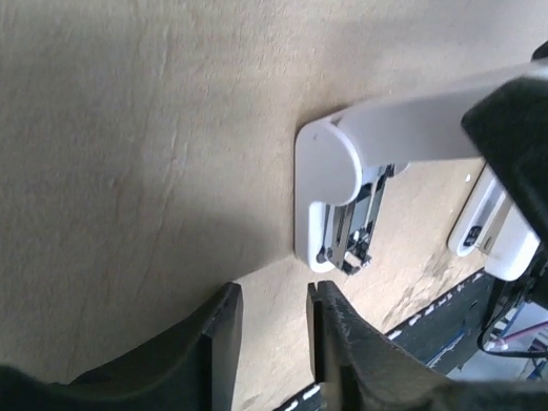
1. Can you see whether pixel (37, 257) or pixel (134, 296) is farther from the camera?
Pixel (134, 296).
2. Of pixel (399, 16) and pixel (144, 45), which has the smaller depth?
Pixel (144, 45).
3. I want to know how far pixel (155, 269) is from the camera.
0.126 meters.
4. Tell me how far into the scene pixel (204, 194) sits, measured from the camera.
0.125 meters.
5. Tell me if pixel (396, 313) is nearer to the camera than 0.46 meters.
Yep.
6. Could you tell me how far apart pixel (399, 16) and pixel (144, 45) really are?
0.088 meters.
